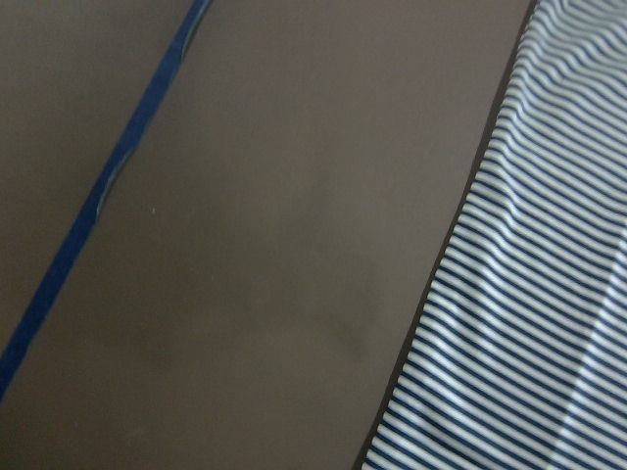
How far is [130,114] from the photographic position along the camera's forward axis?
231 millimetres

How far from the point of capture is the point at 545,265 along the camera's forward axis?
0.233 m

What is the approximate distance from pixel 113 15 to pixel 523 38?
22.1 centimetres

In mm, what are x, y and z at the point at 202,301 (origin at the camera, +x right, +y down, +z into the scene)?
(-54, 31, 221)

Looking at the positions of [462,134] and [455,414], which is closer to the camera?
[455,414]

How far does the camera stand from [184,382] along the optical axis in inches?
8.48

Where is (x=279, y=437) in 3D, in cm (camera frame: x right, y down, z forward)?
(-1.6, 9.4, 21.5)

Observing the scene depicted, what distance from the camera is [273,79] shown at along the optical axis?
23.9 centimetres

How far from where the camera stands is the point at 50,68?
0.232m

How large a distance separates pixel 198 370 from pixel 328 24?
0.191 m

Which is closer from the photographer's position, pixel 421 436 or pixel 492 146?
pixel 421 436

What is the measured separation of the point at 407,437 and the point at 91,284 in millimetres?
168

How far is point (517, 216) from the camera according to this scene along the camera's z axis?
0.236 m

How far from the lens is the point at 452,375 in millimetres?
222

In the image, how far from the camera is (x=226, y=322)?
8.67 inches

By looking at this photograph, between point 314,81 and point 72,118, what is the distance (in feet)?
0.409

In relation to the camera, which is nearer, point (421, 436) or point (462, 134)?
point (421, 436)

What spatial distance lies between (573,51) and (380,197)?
0.139m

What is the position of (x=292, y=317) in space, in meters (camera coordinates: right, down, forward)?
(-0.010, 0.039, 0.222)

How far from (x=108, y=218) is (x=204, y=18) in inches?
4.59

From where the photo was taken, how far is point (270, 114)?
0.236m
